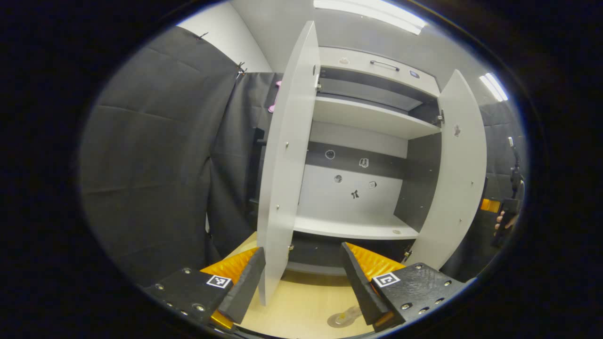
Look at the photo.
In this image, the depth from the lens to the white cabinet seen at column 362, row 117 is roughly 53.3 cm.
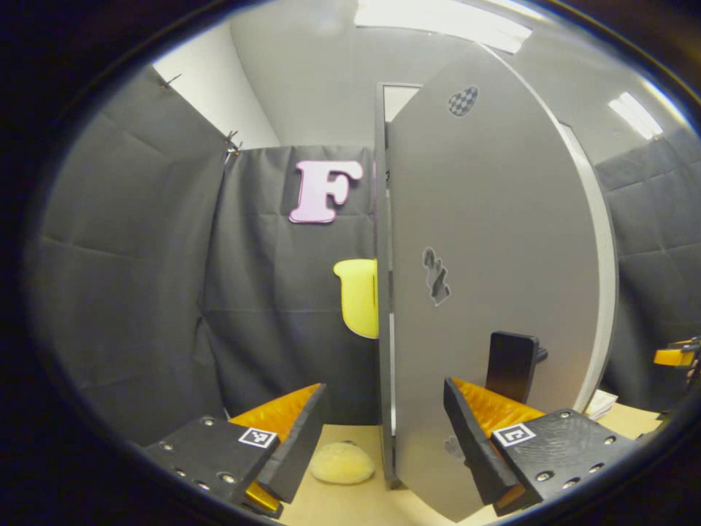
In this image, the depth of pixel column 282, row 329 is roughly 81.8 cm.
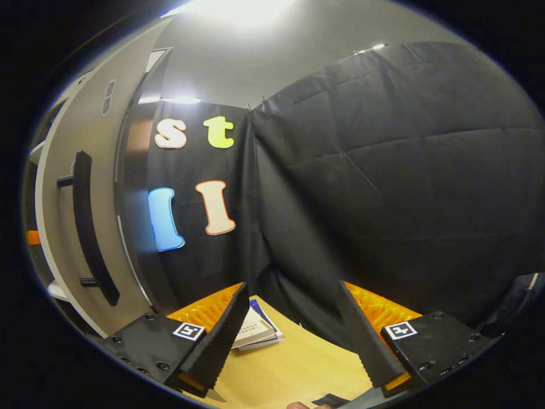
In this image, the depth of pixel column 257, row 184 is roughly 104.5 cm.
